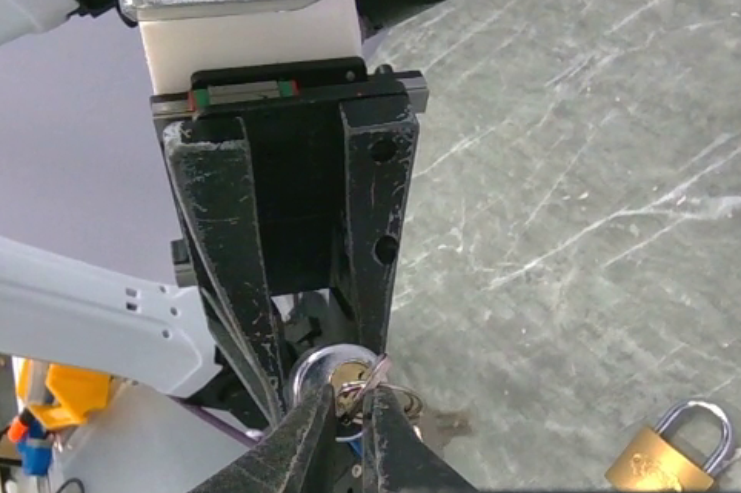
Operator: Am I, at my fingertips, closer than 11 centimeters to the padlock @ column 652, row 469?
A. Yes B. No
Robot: B
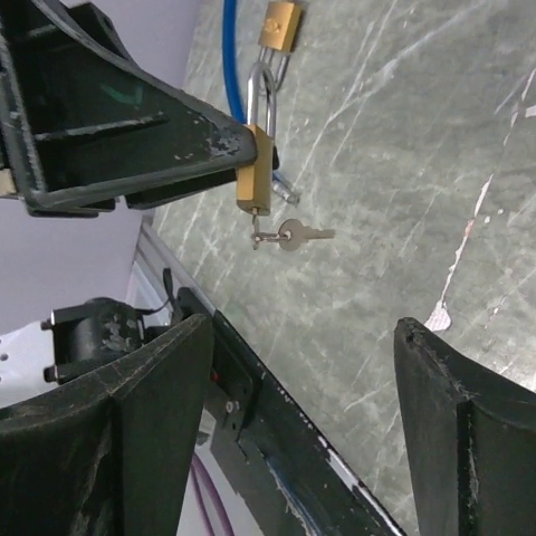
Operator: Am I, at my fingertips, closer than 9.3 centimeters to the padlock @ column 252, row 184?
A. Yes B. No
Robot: A
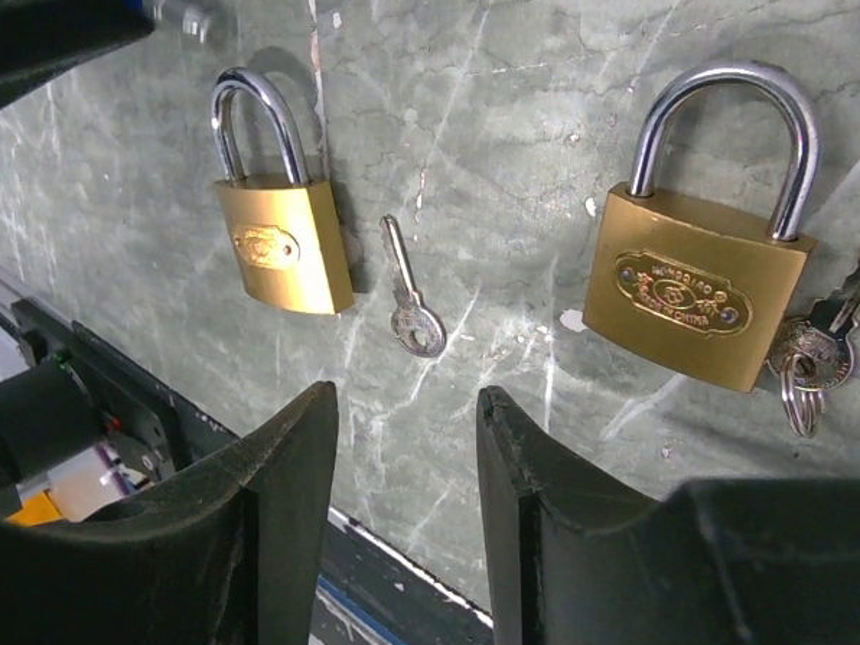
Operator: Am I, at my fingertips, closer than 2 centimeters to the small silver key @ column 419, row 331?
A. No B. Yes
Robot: A
